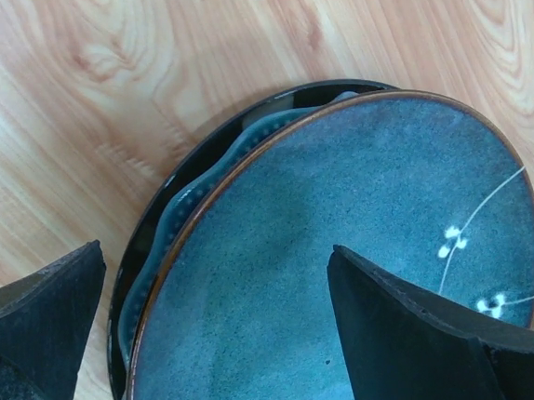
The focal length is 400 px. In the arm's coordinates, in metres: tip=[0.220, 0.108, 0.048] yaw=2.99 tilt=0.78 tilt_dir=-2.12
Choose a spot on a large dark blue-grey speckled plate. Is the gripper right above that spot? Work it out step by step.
Large dark blue-grey speckled plate: at (388, 178)
Spot straight below the gripper: (215, 252)
Gap right in the image ≈ 0.073 m
Gap up in the image ≈ 0.026 m
Image right, in the arm's axes = (cos(yaw), sin(yaw)) = (cos(2.99), sin(2.99)) = (-0.989, 0.151)
Image up, in the arm's axes = (-sin(yaw), cos(yaw)) = (-0.151, -0.989)
Move = gap right × image right + gap up × image up = 0.073 × (-0.989, 0.151) + 0.026 × (-0.151, -0.989) = (-0.076, -0.015) m
New position = tip + move = (0.220, 0.108) + (-0.076, -0.015) = (0.144, 0.093) m
Length of the move = √((-0.076)² + (-0.015)²) = 0.077 m
Lined up (within 0.02 m)? 0.077 ≥ 0.02, so no
